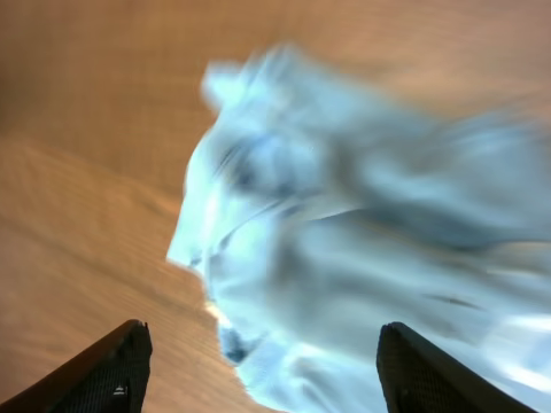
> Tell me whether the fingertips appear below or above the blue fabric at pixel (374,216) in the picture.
Below.
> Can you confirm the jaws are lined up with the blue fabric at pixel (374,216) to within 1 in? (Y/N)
N.
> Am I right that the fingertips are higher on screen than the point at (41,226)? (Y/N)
N.
